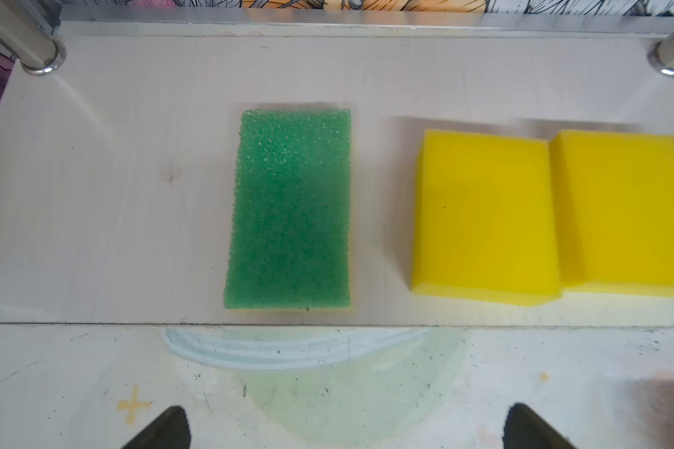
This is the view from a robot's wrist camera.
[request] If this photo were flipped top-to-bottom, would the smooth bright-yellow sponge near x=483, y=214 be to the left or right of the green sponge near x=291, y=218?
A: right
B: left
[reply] A
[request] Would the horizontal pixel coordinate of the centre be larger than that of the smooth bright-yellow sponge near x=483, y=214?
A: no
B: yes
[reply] A
